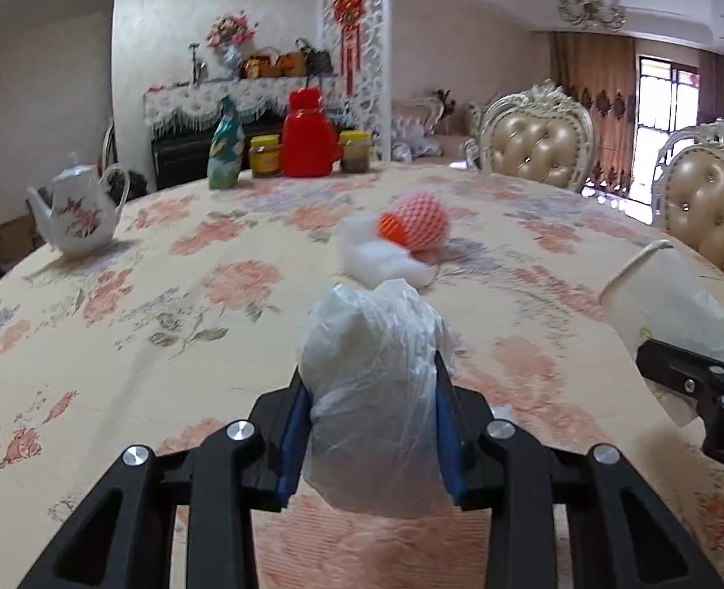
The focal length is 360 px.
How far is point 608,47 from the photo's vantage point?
3.368 metres

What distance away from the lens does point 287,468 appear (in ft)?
0.240

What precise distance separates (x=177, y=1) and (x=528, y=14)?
4377 mm

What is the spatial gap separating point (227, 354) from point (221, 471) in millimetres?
226

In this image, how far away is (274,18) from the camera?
228.0 cm

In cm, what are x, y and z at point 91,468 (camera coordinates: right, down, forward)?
(-17.3, 11.4, 16.1)

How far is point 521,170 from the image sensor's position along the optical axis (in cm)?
129.3

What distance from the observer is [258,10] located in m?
2.178

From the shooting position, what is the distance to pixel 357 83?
8.006 feet

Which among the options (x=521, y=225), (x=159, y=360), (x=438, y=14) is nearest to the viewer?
(x=159, y=360)

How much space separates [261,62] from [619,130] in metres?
4.819

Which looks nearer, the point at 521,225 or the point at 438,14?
the point at 521,225

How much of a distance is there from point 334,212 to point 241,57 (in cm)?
242.3

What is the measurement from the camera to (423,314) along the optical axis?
0.126 m

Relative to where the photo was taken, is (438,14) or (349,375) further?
(438,14)

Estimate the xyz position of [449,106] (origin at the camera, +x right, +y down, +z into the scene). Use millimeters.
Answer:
(983, -2120, 3599)

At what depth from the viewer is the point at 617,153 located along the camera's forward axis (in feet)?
13.065

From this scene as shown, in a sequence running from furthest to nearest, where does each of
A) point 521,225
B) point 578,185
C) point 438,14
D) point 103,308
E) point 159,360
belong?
point 438,14 → point 578,185 → point 521,225 → point 103,308 → point 159,360

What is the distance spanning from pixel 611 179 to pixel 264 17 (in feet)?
16.273

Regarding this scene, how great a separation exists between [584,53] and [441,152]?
3478 mm

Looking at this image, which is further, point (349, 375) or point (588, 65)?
point (588, 65)

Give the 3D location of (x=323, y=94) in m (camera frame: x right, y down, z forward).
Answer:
(-0.321, -1.587, 2.544)

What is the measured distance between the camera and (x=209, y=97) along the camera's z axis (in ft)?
6.767
